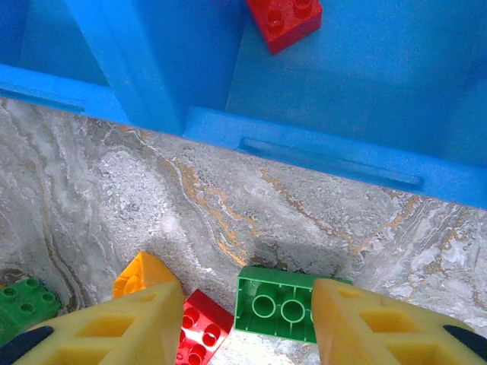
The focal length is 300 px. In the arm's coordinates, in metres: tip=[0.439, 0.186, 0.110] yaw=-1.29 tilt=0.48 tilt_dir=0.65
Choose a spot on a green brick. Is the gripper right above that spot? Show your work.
Green brick: at (272, 307)
Going straight down, the gripper lands at: (274, 241)
Gap right in the image ~ 0.001 m
Gap up in the image ~ -0.034 m
Image right, in the arm's axes = (cos(yaw), sin(yaw)) = (cos(-1.29), sin(-1.29)) = (0.277, -0.961)
Image up, in the arm's axes = (-sin(yaw), cos(yaw)) = (0.961, 0.277)
Move = gap right * image right + gap up * image up = 0.001 * (0.277, -0.961) + (-0.034) * (0.961, 0.277) = (-0.032, -0.010) m
New position = tip + move = (0.439, 0.186) + (-0.032, -0.010) = (0.407, 0.176) m
Length of the move = sqrt((-0.032)**2 + (-0.010)**2) = 0.034 m
Lined up (within 0.02 m)? 0.034 >= 0.02, so no
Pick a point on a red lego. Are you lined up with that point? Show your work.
Red lego: at (207, 322)
Going straight down, the gripper lands at: (274, 241)
Gap right in the image ~ -0.038 m
Gap up in the image ~ -0.046 m
Image right, in the arm's axes = (cos(yaw), sin(yaw)) = (cos(-1.29), sin(-1.29)) = (0.277, -0.961)
Image up, in the arm's axes = (-sin(yaw), cos(yaw)) = (0.961, 0.277)
Move = gap right * image right + gap up * image up = -0.038 * (0.277, -0.961) + (-0.046) * (0.961, 0.277) = (-0.055, 0.024) m
New position = tip + move = (0.439, 0.186) + (-0.055, 0.024) = (0.384, 0.210) m
Length of the move = sqrt((-0.055)**2 + 0.024**2) = 0.060 m
Lined up (within 0.02 m)? 0.060 >= 0.02, so no
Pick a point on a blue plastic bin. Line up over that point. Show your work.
Blue plastic bin: at (46, 77)
Going straight down, the gripper lands at: (274, 241)
Gap right in the image ~ -0.104 m
Gap up in the image ~ 0.089 m
Image right, in the arm's axes = (cos(yaw), sin(yaw)) = (cos(-1.29), sin(-1.29)) = (0.277, -0.961)
Image up, in the arm's axes = (-sin(yaw), cos(yaw)) = (0.961, 0.277)
Move = gap right * image right + gap up * image up = -0.104 * (0.277, -0.961) + 0.089 * (0.961, 0.277) = (0.057, 0.125) m
New position = tip + move = (0.439, 0.186) + (0.057, 0.125) = (0.496, 0.311) m
Length of the move = sqrt(0.057**2 + 0.125**2) = 0.137 m
Already lined up (within 0.02 m)? 0.137 >= 0.02, so no
